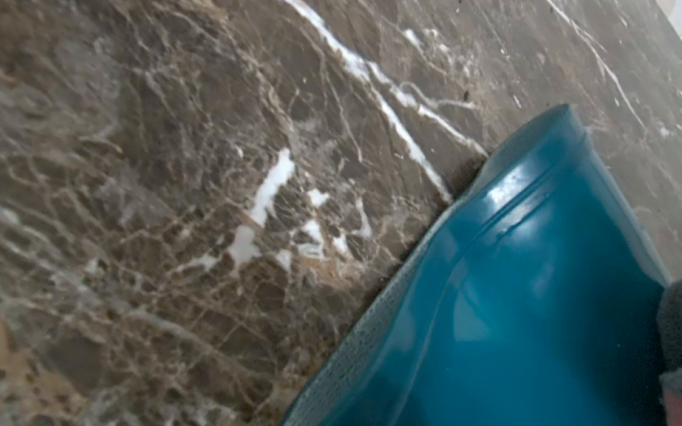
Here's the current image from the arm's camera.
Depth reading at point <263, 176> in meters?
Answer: 0.123
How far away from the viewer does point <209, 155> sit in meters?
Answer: 0.117
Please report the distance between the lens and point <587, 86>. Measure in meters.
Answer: 0.263
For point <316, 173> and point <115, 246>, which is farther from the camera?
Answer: point <316, 173>
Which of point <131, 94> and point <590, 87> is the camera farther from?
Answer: point <590, 87>
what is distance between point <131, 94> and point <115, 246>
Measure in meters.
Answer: 0.039
